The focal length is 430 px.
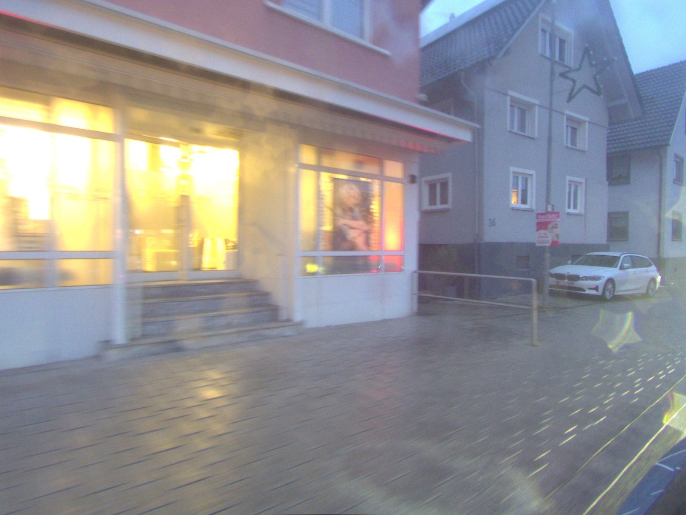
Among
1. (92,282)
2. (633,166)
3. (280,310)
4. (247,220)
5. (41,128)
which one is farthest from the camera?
(633,166)

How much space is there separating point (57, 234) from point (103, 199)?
0.62 m

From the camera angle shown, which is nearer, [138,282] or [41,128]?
[41,128]

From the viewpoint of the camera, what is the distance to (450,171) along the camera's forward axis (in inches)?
556

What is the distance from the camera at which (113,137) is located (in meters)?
5.84

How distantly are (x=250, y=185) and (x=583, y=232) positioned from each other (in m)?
13.9

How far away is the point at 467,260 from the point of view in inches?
529

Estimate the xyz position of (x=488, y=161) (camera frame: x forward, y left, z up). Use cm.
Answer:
(1306, -438, 280)

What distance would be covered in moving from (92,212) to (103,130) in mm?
939

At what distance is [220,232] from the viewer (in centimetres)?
698

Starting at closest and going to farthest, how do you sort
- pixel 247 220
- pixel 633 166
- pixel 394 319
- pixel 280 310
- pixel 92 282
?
pixel 92 282
pixel 280 310
pixel 247 220
pixel 394 319
pixel 633 166

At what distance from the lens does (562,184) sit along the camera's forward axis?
604 inches

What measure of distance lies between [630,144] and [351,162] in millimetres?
20158

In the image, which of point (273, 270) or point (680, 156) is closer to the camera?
point (273, 270)

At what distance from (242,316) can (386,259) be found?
10.3 feet

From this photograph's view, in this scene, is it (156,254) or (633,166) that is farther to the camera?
(633,166)

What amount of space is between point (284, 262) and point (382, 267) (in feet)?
6.94

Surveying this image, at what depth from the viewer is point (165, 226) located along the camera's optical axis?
647 centimetres

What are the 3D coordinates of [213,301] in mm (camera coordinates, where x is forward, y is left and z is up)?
(6105, 1876, -620)

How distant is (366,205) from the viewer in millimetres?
8841

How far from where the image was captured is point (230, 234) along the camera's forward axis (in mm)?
7117

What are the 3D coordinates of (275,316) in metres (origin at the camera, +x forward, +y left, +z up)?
(6.43, 1.03, -0.85)

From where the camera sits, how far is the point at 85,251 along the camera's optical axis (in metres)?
4.79
